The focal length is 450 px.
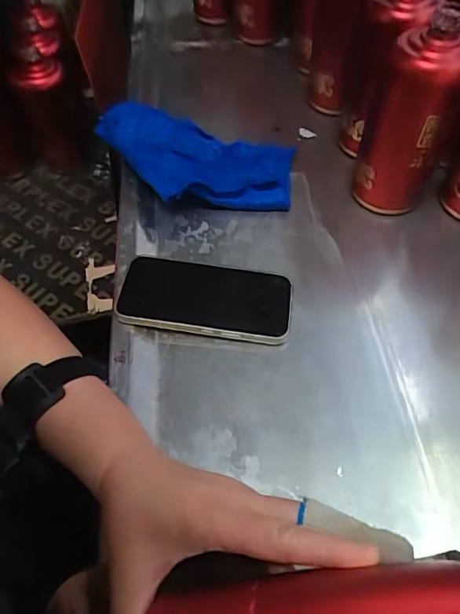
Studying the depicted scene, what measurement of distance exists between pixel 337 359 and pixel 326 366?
1.1 centimetres

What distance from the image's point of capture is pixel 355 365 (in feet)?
1.248

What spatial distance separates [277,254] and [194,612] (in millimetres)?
323

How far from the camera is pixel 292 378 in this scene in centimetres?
37.8

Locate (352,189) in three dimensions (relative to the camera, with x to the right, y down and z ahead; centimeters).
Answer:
(13.1, -12.6, 48.3)

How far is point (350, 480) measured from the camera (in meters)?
0.332

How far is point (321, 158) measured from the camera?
1.754ft

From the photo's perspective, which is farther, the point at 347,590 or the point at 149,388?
the point at 149,388

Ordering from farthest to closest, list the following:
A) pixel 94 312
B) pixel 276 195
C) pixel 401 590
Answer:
1. pixel 94 312
2. pixel 276 195
3. pixel 401 590

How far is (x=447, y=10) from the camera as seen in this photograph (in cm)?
36.5

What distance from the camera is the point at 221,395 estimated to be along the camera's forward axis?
374 millimetres

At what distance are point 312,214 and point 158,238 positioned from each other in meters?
0.172

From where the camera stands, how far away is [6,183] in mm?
748

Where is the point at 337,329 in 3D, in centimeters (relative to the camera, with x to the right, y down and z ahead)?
(9.6, 2.0, 40.3)

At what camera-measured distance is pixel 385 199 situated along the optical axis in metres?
0.475

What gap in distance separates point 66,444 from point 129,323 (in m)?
0.126

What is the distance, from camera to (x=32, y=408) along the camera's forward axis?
315 millimetres

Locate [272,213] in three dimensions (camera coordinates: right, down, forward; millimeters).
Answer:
(47, -101, 492)

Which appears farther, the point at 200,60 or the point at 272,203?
the point at 200,60

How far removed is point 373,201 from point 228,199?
0.155 meters

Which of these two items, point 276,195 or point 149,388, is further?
point 276,195

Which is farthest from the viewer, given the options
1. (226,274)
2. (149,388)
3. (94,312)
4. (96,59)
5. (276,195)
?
(96,59)

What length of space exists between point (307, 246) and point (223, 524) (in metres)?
0.303
